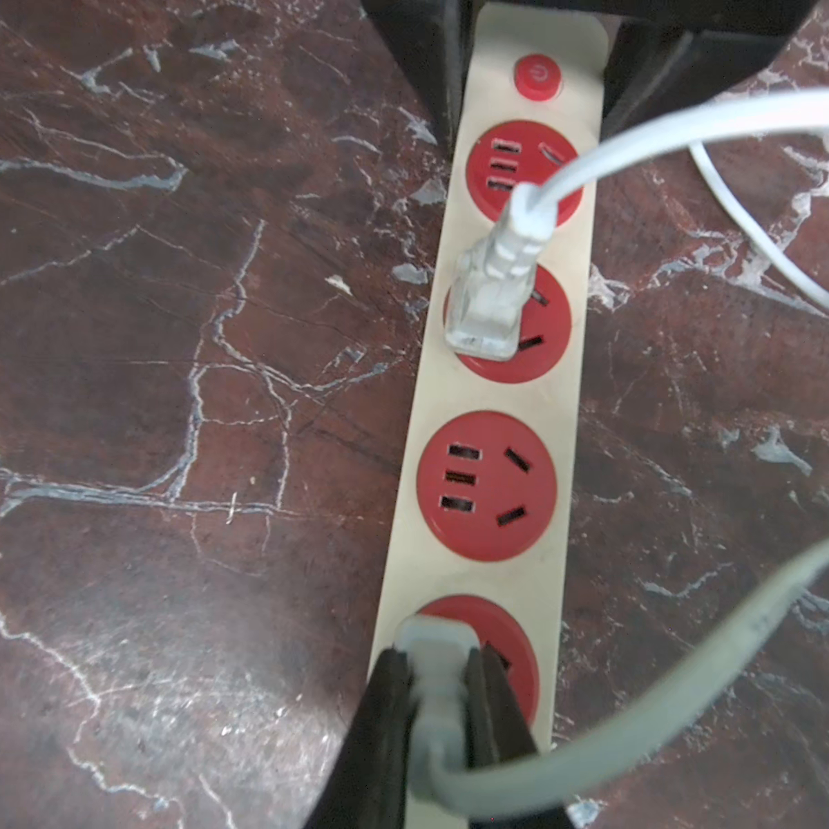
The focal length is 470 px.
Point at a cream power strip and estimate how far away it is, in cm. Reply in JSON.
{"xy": [477, 550], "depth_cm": 12.3}
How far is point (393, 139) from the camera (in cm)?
17.8
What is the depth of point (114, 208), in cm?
15.9
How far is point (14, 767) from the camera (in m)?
0.131
